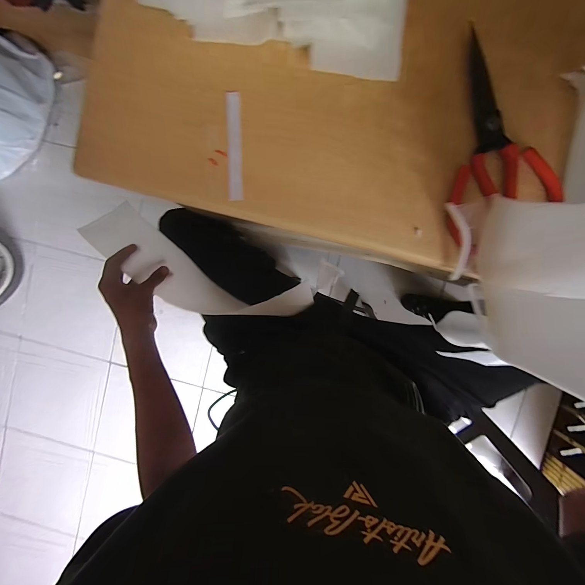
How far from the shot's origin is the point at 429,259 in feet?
0.981

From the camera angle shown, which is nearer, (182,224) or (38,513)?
(182,224)

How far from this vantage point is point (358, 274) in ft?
3.315

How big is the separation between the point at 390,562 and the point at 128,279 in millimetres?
579

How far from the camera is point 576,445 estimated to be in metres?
0.949

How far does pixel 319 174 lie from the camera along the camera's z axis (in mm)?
299

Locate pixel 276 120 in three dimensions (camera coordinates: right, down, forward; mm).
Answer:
(-17, -187, 298)

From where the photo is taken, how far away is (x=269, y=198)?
0.303m

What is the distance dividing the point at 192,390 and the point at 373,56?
1165 millimetres

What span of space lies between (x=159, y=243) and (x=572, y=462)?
156.6cm

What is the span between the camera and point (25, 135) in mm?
953

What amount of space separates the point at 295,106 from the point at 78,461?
1919 mm

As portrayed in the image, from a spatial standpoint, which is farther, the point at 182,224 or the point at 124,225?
the point at 182,224

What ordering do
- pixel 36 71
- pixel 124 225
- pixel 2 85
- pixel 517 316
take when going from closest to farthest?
pixel 517 316 < pixel 124 225 < pixel 2 85 < pixel 36 71

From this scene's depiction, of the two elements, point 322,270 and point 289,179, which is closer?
point 289,179

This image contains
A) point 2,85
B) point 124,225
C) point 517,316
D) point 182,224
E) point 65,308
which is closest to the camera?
point 517,316

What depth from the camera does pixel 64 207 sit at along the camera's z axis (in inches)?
46.15

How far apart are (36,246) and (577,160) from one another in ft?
5.207

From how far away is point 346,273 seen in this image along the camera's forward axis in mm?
1021

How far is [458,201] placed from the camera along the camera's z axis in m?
0.285

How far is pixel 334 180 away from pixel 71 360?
156.6 cm

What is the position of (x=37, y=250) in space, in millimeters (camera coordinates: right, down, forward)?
(-1055, -174, 1134)

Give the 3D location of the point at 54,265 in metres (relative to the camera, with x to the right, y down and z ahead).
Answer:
(-1.040, -0.119, 1.197)
